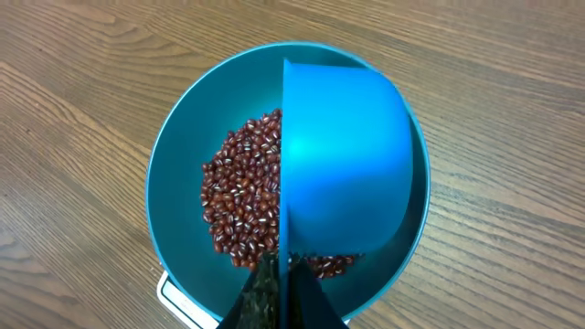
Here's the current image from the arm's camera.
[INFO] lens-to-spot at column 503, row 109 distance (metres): 0.243
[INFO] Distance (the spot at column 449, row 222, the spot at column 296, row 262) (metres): 0.195
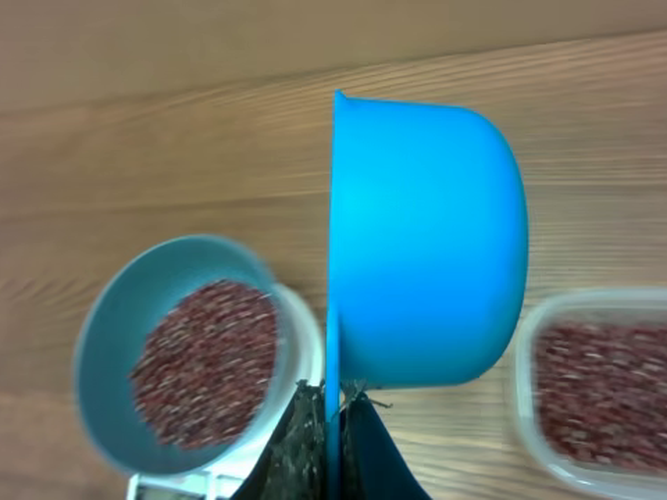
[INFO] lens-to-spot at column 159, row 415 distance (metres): 0.348
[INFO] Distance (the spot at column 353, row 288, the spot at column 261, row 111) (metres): 0.462
